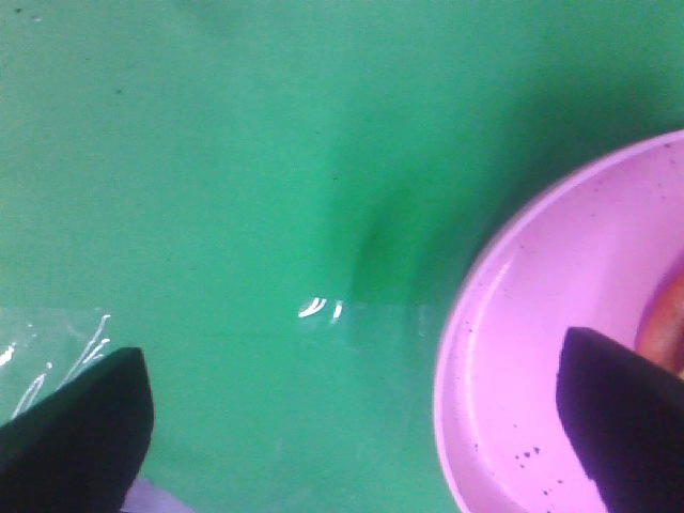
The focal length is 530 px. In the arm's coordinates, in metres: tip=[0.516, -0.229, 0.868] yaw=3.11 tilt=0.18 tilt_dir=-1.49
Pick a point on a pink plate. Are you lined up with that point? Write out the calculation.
Pink plate: at (583, 259)
Going straight down, the gripper lands at: (341, 260)
Offset right in the image ≈ 0.099 m
Offset up in the image ≈ 0.004 m
Image right, in the arm's axes = (cos(yaw), sin(yaw)) = (cos(3.11), sin(3.11)) = (-1.000, 0.032)
Image up, in the arm's axes = (-sin(yaw), cos(yaw)) = (-0.032, -1.000)
Move = offset right * image right + offset up * image up = 0.099 * (-1.000, 0.032) + 0.004 * (-0.032, -1.000) = (-0.099, -0.001) m
Target = tip + move = (0.516, -0.229) + (-0.099, -0.001) = (0.417, -0.230) m
Length of the move = sqrt((-0.099)^2 + (-0.001)^2) = 0.099 m
Lined up (within 0.02 m)? 0.099 >= 0.02, so no
